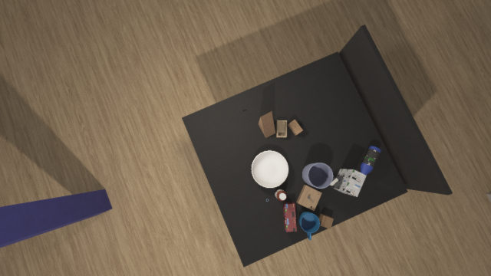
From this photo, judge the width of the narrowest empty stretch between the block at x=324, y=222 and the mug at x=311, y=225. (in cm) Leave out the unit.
1.2
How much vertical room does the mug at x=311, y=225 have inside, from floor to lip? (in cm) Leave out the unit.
6.6
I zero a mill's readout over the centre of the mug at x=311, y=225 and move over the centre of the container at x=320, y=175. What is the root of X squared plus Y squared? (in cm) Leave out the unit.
22.4
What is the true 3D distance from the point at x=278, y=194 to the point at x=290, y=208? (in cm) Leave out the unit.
9.1
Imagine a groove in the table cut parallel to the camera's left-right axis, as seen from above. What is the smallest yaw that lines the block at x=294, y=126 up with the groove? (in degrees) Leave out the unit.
55
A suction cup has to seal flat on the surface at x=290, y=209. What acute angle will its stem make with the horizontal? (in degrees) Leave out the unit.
90
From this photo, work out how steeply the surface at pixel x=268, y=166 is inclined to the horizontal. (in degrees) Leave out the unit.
0
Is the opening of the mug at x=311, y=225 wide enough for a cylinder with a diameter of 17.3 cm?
no
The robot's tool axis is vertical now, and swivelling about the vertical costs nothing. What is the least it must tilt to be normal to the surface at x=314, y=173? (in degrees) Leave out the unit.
0
